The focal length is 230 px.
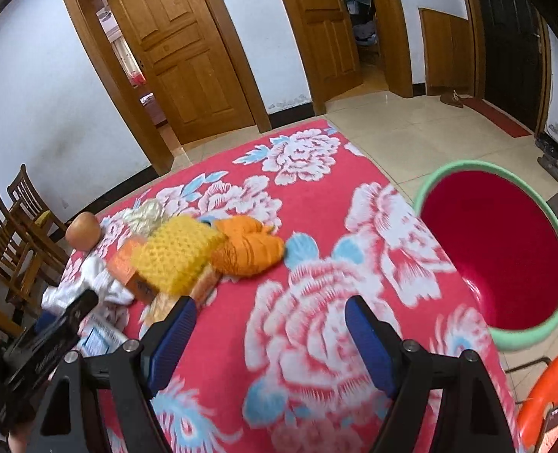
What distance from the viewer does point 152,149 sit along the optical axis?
1548mm

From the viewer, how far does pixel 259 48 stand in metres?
1.22

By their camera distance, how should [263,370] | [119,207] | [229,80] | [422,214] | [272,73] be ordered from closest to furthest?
[263,370], [422,214], [119,207], [272,73], [229,80]

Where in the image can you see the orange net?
(248,252)

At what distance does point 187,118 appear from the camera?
1812 mm

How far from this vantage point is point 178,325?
0.289 feet

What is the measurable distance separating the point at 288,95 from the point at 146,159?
1.19 meters

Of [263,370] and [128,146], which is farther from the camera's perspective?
[128,146]

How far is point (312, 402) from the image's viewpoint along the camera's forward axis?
0.12 m

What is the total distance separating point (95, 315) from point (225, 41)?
64.78 inches

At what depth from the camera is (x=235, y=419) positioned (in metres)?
0.12

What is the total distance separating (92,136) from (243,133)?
125.3 centimetres

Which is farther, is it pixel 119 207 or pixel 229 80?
pixel 229 80

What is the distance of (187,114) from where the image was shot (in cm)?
178.2

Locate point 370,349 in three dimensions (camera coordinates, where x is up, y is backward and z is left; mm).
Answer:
(-50, -81, -38)

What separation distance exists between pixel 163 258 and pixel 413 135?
5.007 feet

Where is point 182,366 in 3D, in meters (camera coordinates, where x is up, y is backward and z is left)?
(-0.112, -0.151, 0.076)

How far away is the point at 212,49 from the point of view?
1314 millimetres
